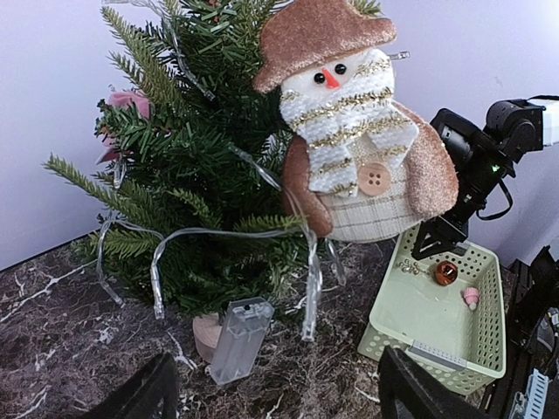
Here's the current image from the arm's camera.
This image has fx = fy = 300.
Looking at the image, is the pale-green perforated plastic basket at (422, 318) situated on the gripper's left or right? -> Pretty sure it's right.
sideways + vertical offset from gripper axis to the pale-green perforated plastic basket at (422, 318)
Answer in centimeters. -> You'd move 24.8 cm to the right and 25.5 cm down.
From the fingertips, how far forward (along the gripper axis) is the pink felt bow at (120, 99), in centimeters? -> The pink felt bow at (120, 99): 12.8 cm.
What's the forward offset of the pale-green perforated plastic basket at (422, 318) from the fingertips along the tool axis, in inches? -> 10.5 in ahead.
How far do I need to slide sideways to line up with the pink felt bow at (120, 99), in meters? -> Estimate: 0.105 m to the left.
